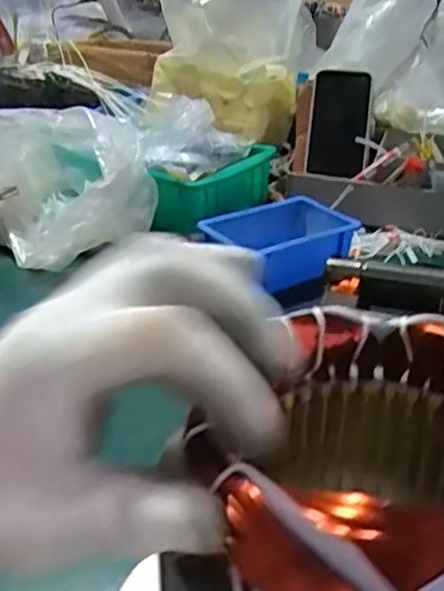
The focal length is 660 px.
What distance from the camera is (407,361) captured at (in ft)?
0.91

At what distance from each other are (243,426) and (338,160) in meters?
0.66

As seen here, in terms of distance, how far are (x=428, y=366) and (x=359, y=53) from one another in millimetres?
665

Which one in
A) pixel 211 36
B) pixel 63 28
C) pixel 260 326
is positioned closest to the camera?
pixel 260 326

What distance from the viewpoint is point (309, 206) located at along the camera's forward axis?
72.3cm

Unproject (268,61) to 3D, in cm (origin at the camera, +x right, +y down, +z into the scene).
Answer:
(6.2, -31.5, 86.5)

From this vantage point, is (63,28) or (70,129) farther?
(63,28)

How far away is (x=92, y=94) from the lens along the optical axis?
3.102 feet

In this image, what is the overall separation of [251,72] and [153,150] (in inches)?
8.91

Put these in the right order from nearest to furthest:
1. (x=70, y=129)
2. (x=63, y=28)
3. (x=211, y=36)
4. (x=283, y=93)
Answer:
(x=70, y=129)
(x=211, y=36)
(x=283, y=93)
(x=63, y=28)

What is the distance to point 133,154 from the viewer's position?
663 mm

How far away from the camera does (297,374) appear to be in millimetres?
280

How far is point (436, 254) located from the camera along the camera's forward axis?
2.416ft

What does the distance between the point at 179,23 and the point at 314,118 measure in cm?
26.4

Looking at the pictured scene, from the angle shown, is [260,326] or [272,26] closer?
[260,326]

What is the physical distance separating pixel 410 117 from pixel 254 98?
0.21 meters

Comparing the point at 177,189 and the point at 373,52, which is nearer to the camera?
the point at 177,189

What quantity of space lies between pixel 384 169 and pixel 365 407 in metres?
0.53

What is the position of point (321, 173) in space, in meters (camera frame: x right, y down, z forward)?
(0.122, -0.150, 0.803)

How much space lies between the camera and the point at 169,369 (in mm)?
189

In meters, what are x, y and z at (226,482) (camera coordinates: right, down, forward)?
(0.001, 0.054, 0.195)

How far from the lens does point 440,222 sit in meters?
0.76

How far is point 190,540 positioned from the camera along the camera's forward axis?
18.2cm
